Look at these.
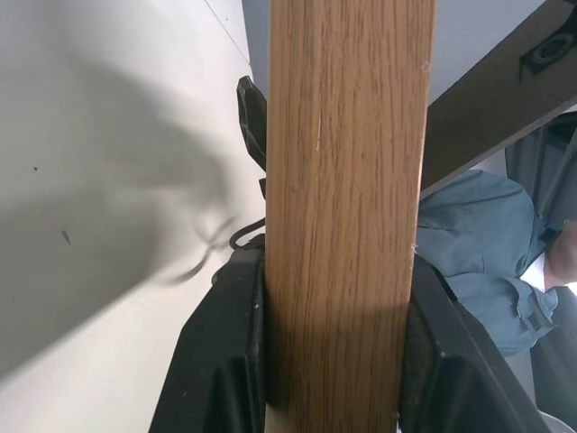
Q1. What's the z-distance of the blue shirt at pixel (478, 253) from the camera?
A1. 876 mm

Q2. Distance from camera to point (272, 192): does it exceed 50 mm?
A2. Yes

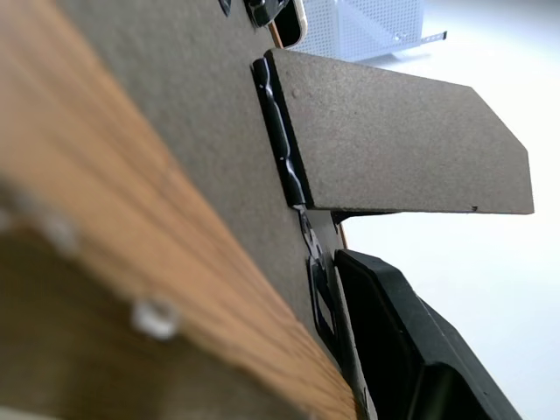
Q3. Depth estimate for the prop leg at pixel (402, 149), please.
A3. 94 mm

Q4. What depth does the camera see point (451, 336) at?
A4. 69 mm

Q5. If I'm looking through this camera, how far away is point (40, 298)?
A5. 27 mm

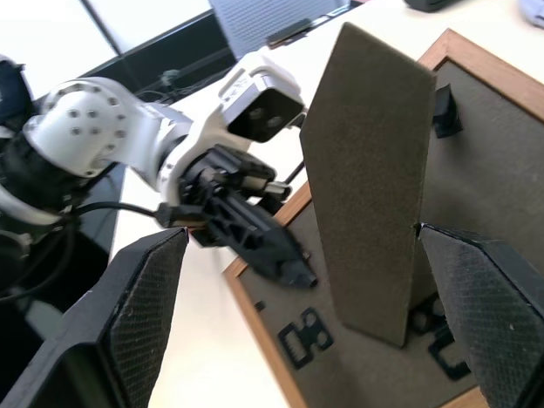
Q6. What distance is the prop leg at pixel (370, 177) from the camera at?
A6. 110 mm

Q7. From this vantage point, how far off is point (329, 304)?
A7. 154 mm

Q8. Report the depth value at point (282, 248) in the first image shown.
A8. 69 mm

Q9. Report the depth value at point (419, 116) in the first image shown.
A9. 66 mm

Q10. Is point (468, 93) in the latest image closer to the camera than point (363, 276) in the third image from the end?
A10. No

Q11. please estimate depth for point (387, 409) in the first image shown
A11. 70 mm

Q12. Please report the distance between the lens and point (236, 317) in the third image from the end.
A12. 64 mm

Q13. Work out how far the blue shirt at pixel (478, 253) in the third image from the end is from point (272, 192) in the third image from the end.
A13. 939 mm

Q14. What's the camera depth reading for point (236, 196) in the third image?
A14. 186 mm

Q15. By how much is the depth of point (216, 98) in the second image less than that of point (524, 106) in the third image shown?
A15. 62 mm

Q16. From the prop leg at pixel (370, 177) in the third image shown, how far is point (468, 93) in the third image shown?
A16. 62 mm

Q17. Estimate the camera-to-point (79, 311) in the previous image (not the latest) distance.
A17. 27 mm

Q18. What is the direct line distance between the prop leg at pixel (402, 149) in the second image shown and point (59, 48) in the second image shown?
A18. 84 mm

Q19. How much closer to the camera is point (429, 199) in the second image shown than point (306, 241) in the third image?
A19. 76 mm

